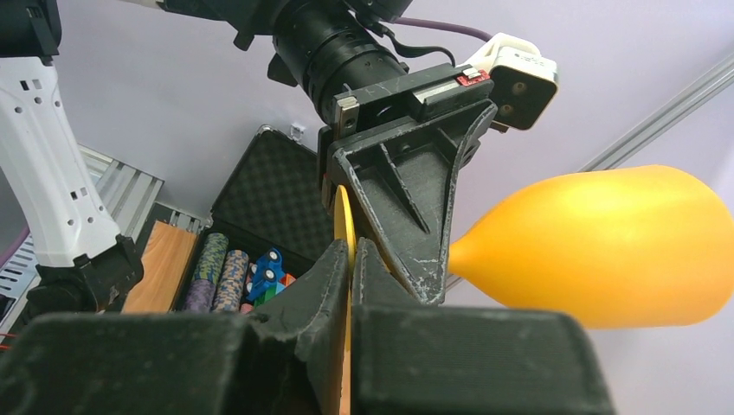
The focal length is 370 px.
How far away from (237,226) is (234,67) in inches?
11.16

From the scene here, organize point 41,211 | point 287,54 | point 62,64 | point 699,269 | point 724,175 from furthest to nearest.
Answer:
1. point 724,175
2. point 62,64
3. point 41,211
4. point 287,54
5. point 699,269

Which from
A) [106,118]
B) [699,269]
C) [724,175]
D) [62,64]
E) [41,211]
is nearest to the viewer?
[699,269]

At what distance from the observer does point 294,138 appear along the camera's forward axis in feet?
2.21

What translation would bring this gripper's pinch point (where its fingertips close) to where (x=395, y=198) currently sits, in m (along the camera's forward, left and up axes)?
(0.031, -0.021, 0.021)

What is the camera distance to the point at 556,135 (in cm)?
75.1

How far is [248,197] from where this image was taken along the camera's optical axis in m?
0.69

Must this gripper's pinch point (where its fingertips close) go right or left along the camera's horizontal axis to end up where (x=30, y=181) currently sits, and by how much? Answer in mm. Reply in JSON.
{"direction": "left", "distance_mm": 305}

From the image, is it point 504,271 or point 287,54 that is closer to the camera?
point 504,271

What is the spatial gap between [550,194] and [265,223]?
61.3cm

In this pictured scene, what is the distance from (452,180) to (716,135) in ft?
2.66

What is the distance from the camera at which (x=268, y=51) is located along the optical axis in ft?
1.90

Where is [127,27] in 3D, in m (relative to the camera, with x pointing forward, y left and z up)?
(0.535, 0.343, 0.259)

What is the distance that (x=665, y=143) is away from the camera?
0.75m

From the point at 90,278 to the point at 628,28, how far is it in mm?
854

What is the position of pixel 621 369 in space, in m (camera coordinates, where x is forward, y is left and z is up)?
(0.637, -0.448, -0.285)

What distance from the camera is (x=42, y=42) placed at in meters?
0.33

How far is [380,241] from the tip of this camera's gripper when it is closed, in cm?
2.0

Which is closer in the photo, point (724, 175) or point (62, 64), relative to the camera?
point (62, 64)

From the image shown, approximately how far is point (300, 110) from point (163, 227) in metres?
0.32

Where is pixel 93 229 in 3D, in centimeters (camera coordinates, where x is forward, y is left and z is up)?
(38.2, 28.1, -2.5)

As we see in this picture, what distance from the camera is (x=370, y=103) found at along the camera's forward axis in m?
0.18

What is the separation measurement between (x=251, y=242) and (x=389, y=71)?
1.858ft

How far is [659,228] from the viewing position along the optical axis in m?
0.15

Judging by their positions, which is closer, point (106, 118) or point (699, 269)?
point (699, 269)

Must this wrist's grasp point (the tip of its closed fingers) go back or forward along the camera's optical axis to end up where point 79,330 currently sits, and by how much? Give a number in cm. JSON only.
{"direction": "back", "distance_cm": 11.6}

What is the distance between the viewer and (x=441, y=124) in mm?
196
